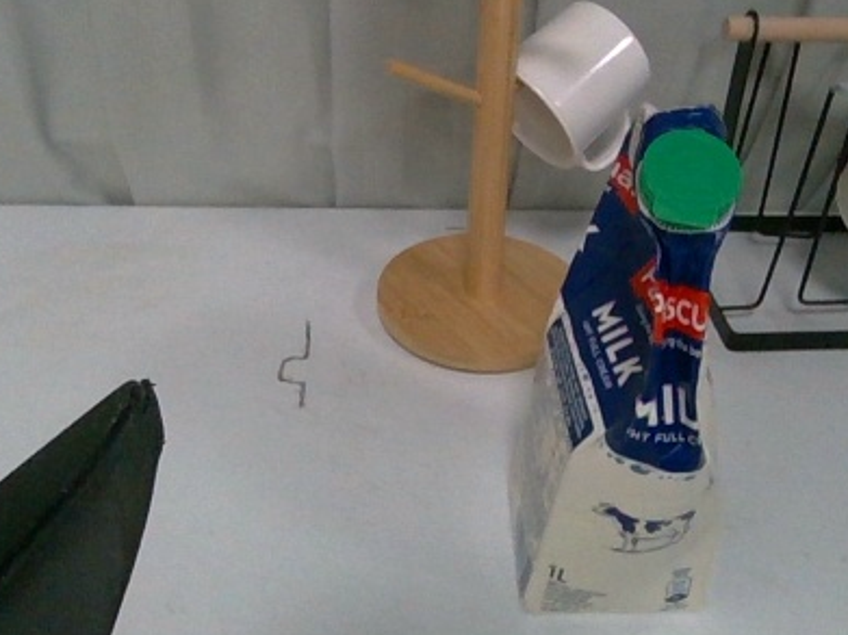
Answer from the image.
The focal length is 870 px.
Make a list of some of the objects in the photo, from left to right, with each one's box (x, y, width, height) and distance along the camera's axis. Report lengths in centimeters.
milk carton: [510, 108, 230, 505], 29.9 cm
white mug: [514, 2, 137, 169], 45.7 cm

